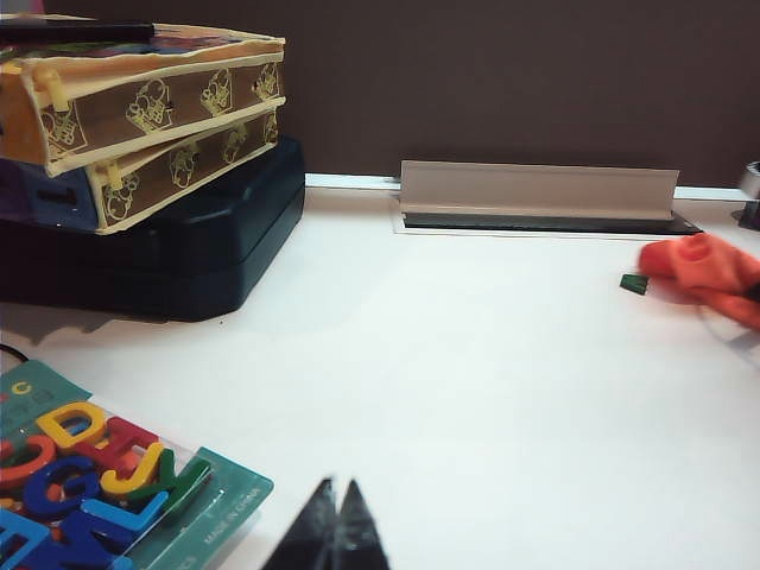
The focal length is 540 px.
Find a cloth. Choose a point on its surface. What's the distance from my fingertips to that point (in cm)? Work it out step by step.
Where the fingertips would meet: at (337, 502), depth: about 9.5 cm
Cloth: at (701, 267), depth: about 48.7 cm
Ahead = object depth - fingertip depth = 48.7 - 9.5 = 39.2 cm
Right of the fingertips: about 28.9 cm
Down from the fingertips: about -5.5 cm
Distance = sqrt(ahead^2 + right^2 + down^2) = sqrt(39.2^2 + 28.9^2 + (-5.5)^2) = 49.0 cm
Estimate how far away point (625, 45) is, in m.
0.663
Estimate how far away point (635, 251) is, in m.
0.609
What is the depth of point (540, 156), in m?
0.732
